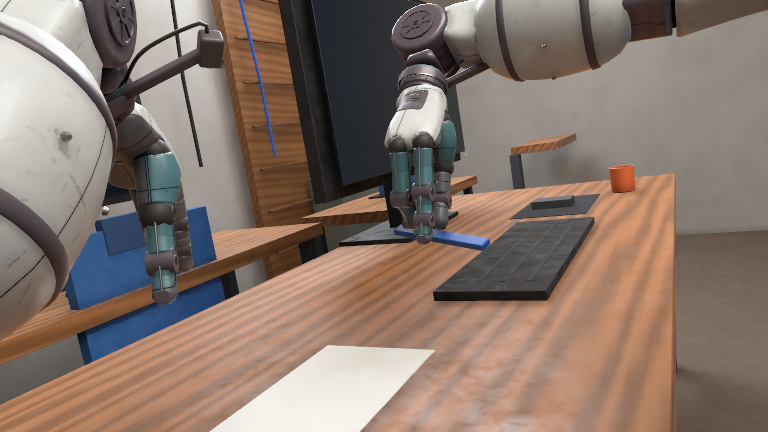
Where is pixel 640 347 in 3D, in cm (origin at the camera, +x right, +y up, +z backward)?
(31.2, -16.0, -66.8)

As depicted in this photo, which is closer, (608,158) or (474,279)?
(474,279)

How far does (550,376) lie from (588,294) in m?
0.294

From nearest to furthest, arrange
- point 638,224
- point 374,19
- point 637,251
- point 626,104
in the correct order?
point 637,251
point 638,224
point 374,19
point 626,104

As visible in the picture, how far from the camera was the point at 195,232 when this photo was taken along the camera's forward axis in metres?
1.733

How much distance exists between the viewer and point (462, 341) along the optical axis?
2.552 ft

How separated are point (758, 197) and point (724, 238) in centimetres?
36.9

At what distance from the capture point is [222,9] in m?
3.170

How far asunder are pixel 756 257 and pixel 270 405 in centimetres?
347.8

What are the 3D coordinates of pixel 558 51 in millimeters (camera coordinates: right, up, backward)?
(202, 190, -635)

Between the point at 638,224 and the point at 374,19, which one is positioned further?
the point at 374,19

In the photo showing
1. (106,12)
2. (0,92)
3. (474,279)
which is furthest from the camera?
(474,279)

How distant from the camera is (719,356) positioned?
2.140 meters

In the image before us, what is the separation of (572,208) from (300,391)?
1.193 m

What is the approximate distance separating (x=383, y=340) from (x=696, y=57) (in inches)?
151.66

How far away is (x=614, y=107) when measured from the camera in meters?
4.066

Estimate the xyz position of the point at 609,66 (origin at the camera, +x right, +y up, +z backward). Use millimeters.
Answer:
(1652, 1095, -4027)

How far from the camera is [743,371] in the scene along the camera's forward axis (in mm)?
2001

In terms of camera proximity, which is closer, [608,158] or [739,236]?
[739,236]

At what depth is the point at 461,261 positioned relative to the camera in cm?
124.0

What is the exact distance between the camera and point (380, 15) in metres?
1.566

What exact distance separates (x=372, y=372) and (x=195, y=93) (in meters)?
2.726

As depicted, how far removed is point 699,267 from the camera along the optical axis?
10.614 feet
